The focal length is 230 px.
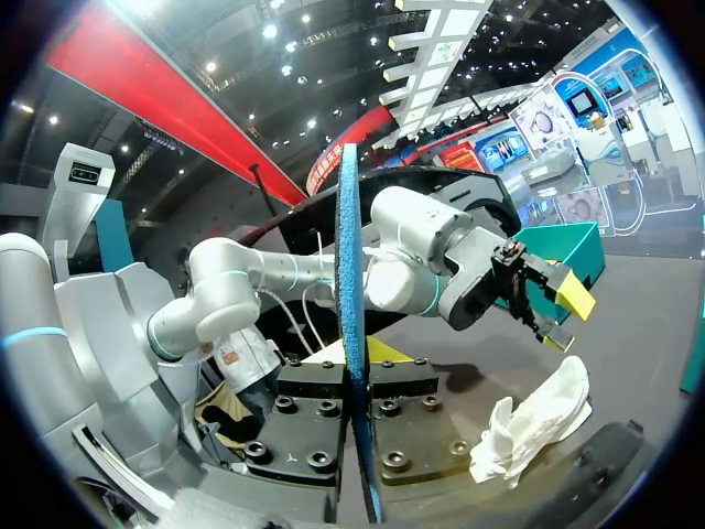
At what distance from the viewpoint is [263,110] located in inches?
184.16

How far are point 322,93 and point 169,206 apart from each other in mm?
5364

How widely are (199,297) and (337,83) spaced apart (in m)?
6.327

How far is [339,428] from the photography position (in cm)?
6.0

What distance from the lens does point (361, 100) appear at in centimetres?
575.5

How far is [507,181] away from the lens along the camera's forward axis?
5.309 m

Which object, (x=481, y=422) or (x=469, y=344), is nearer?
(x=481, y=422)

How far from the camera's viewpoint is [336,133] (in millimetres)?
6367

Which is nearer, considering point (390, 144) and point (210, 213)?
point (210, 213)

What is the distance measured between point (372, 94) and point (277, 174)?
3669 millimetres

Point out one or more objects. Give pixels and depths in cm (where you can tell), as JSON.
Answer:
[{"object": "insole", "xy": [354, 331], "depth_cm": 8.8}, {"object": "shoe", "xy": [534, 424]}]

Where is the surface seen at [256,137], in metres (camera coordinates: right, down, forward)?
(-2.725, -3.141, 5.299)

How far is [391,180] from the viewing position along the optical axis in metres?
2.663

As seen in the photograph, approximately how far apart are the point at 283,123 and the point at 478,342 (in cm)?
645.9

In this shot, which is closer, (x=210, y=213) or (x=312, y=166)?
(x=210, y=213)

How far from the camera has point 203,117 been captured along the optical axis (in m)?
3.819

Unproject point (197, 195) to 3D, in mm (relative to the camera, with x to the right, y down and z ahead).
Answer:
(-4656, -1707, 5508)

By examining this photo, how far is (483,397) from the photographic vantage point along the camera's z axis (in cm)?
36.7
